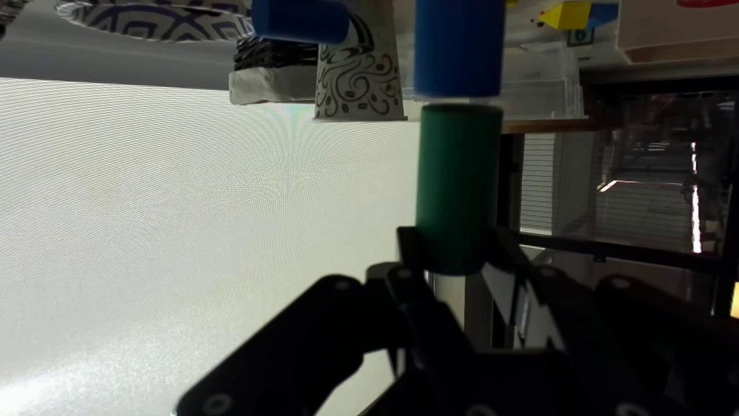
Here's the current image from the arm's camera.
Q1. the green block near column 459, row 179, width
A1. Close to 1.1 inches.

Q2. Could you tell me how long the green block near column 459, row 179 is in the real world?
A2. Around 2.3 inches, longest side.

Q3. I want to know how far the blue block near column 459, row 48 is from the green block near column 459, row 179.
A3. That's roughly 1.6 inches.

